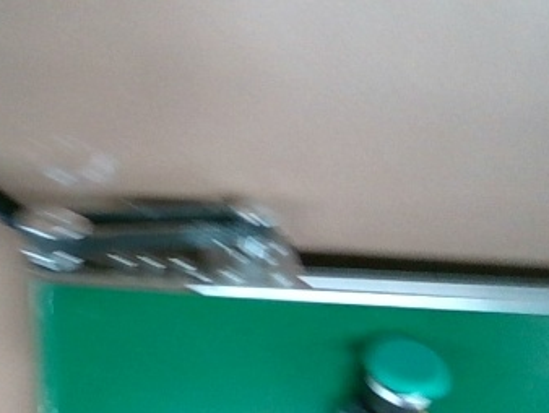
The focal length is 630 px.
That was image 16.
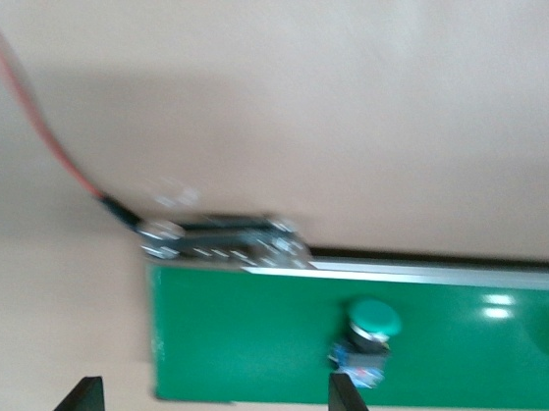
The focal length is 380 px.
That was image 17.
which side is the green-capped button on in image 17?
right
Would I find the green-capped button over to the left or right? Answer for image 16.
right
